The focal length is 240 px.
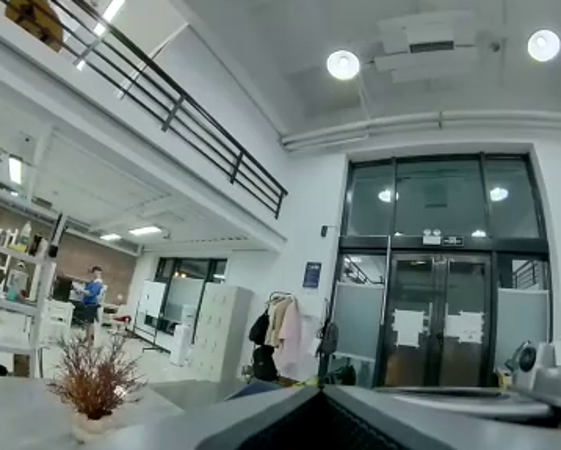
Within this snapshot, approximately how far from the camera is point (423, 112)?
12.457 ft

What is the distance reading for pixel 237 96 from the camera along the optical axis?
4.165 m

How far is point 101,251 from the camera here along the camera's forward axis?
5.760 metres

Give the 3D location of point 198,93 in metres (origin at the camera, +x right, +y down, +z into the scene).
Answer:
(-1.266, -2.016, 3.490)

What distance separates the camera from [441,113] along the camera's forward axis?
3.412 metres

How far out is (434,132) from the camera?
3.781m

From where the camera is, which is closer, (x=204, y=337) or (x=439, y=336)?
(x=439, y=336)

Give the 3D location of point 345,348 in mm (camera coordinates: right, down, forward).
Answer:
(1004, 1950, 3306)

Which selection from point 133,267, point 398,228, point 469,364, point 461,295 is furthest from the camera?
point 133,267

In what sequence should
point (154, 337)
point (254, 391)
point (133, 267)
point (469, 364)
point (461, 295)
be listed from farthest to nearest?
point (133, 267) > point (154, 337) > point (461, 295) > point (469, 364) > point (254, 391)

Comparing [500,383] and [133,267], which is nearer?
[500,383]

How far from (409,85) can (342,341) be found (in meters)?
4.729

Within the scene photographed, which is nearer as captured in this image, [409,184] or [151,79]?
[151,79]

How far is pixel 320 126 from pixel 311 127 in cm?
22.7

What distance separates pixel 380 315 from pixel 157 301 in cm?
498.8

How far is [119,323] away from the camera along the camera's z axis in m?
5.511

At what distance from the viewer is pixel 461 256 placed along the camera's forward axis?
2.969 metres

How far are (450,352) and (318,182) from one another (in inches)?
148.07

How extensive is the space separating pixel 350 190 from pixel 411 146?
4.684 ft

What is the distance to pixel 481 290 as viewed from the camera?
2.594 m

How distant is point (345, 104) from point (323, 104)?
466 mm

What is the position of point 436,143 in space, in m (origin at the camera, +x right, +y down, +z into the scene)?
(2.698, -1.573, 3.697)

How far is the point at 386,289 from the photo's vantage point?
336.5 cm
